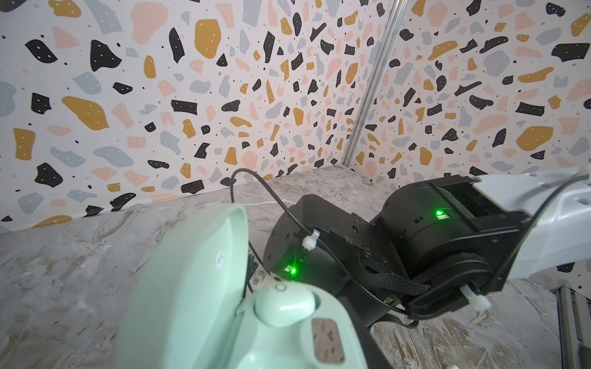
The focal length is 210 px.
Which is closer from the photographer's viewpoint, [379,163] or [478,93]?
[478,93]

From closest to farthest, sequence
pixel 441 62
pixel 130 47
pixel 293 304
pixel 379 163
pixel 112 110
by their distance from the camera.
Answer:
pixel 293 304 → pixel 130 47 → pixel 112 110 → pixel 441 62 → pixel 379 163

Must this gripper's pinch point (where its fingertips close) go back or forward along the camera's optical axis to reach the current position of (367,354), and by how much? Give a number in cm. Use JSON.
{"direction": "back", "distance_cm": 3.4}

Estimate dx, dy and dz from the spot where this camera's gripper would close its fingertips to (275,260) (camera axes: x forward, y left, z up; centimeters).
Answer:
(6.7, 1.1, 0.3)

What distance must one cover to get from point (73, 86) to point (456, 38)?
36.77 inches

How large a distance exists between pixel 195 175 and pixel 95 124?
213 mm

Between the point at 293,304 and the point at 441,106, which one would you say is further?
the point at 441,106

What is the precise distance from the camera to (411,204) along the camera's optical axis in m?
0.164

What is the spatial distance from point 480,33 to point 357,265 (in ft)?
2.645

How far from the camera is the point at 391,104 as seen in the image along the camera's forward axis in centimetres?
78.5

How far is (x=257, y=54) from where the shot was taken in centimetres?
49.1

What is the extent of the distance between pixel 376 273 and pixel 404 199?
0.062 meters

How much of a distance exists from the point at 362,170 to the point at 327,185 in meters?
0.291

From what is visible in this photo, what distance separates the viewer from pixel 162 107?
0.424 meters

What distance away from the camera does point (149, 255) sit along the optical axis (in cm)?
37.3

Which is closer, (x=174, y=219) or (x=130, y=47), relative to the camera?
(x=130, y=47)

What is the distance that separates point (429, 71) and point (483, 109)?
19.5 centimetres

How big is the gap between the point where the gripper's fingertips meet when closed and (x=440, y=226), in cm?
11.6

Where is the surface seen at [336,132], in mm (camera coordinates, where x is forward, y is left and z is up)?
(837, -184, 236)

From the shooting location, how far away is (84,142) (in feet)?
1.229

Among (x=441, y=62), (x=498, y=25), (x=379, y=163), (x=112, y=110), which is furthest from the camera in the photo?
(x=379, y=163)

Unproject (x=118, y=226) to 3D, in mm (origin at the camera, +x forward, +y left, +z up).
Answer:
(409, 343, -59)

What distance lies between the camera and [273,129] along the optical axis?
2.077 feet

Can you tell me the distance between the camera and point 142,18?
0.342 m

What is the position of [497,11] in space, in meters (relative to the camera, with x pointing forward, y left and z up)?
(0.554, -0.551, 0.459)

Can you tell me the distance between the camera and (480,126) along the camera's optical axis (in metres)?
0.619

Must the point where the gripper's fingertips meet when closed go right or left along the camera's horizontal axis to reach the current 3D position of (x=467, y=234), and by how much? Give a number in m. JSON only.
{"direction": "right", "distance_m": 0.111}
